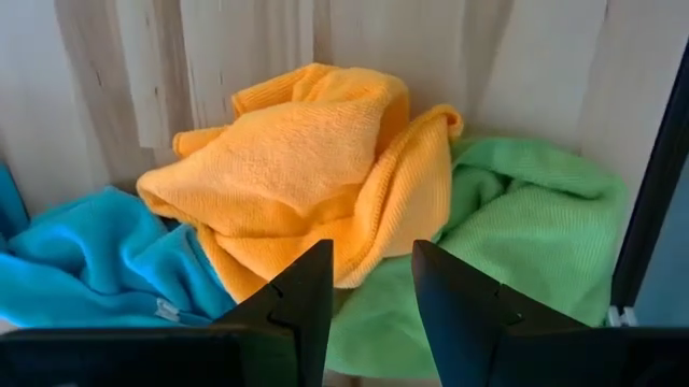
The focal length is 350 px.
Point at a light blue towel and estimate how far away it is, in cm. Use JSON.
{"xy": [101, 270], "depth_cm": 26.0}
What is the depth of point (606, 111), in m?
0.223
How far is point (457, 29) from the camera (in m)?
0.215
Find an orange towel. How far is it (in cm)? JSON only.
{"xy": [321, 170], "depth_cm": 19.9}
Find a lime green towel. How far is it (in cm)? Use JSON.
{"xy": [532, 229], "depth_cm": 21.6}
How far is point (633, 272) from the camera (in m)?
0.256
